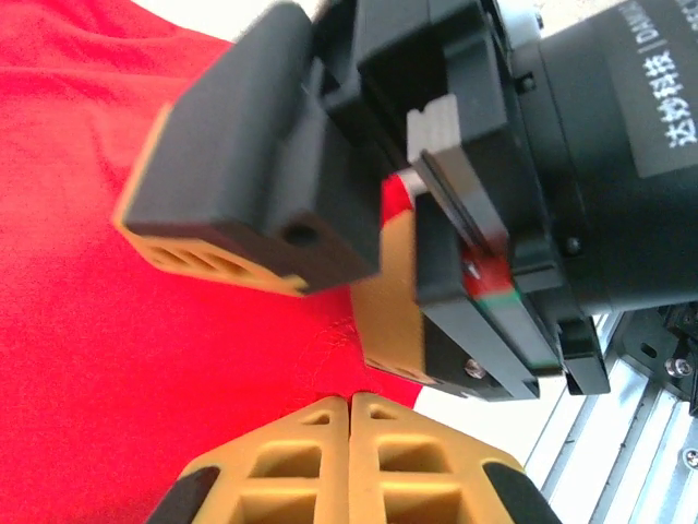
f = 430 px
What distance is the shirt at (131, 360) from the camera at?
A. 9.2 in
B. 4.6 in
A
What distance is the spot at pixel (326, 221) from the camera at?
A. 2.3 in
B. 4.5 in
A
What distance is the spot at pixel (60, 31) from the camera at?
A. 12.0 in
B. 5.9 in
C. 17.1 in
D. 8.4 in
A
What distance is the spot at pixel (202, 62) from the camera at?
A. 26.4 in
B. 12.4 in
B
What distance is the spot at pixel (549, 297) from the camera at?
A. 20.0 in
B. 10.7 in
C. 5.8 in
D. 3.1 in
D
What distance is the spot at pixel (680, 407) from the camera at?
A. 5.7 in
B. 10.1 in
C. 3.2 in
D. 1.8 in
B
